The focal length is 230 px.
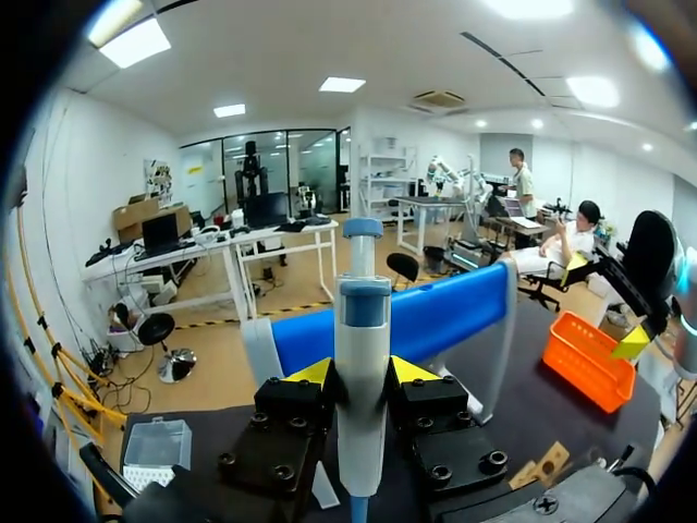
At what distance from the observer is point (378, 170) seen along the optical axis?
4448mm

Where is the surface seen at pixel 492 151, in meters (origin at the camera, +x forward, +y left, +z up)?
(4.671, -3.469, 3.132)

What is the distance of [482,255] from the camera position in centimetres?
231.3

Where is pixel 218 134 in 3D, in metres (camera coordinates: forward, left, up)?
(4.006, 3.338, 3.279)

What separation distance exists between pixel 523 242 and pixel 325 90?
378.3 cm

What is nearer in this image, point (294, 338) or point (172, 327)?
point (294, 338)

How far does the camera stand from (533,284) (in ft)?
7.243

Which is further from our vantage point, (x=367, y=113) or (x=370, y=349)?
(x=367, y=113)

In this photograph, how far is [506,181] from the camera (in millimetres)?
4578

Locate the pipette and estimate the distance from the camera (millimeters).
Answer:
(362, 316), 86 millimeters

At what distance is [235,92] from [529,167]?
6.037 metres

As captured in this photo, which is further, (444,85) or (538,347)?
(444,85)

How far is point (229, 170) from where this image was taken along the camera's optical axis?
4515 mm

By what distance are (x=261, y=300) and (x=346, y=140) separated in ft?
14.911

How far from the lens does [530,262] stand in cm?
162.8

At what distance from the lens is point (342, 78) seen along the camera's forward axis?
7.992 feet

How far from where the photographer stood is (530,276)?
1.651 metres

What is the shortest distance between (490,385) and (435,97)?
14.196 feet
